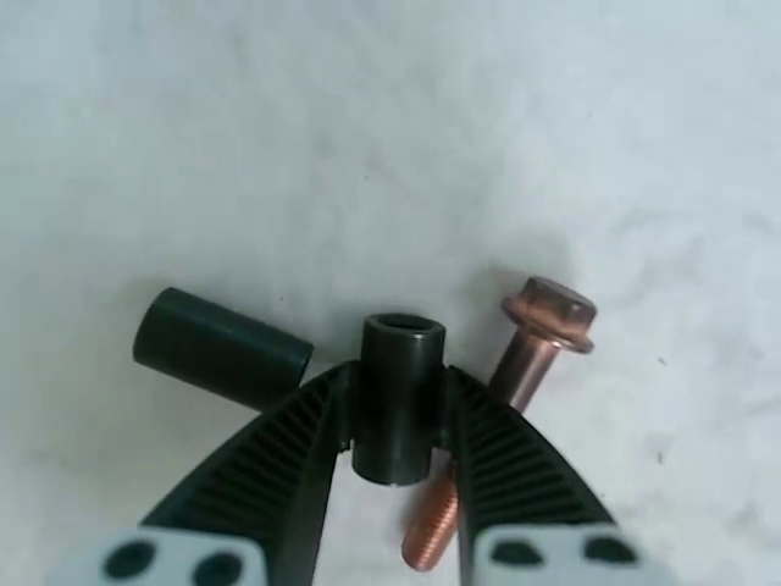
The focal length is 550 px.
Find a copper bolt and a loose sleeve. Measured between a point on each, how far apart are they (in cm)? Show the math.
Copper bolt: pixel (536, 343), depth ≈ 12.8 cm
Loose sleeve: pixel (221, 348), depth ≈ 13.3 cm
Offset across the image ≈ 7.5 cm
Depth offset = 13.3 − 12.8 = 0.5 cm
Total distance = √(offset across the image² + depth offset²) = √(7.5² + 0.5²) = 7.5 cm
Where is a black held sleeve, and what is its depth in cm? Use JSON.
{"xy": [399, 409], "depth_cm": 12.7}
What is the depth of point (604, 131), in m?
0.13
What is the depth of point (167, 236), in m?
0.14
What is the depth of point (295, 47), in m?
0.12
